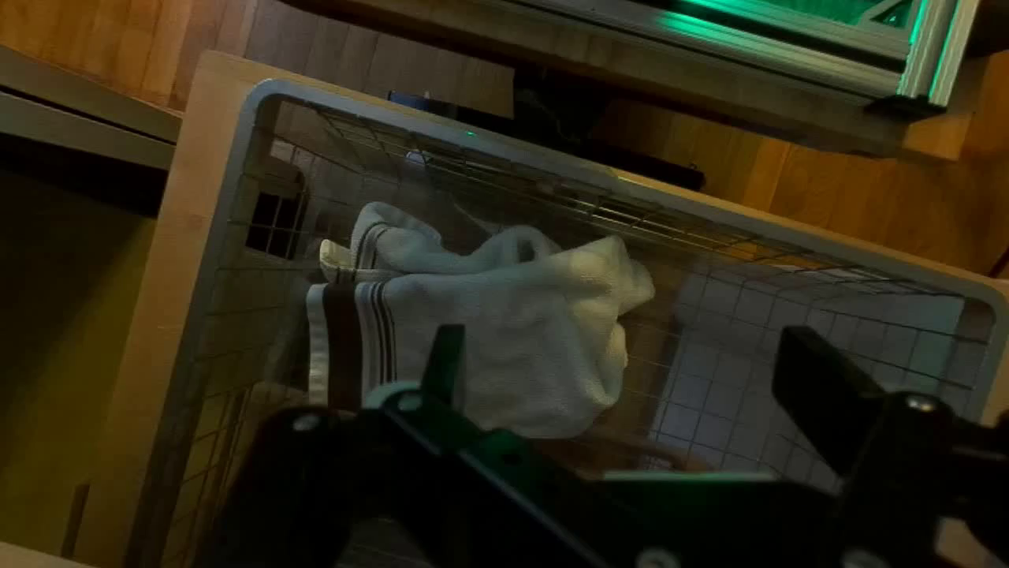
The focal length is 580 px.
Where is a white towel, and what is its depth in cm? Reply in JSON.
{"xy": [538, 297], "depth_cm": 49.3}
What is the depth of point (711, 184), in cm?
119.5
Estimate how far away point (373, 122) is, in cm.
37.5
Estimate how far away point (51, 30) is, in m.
1.232
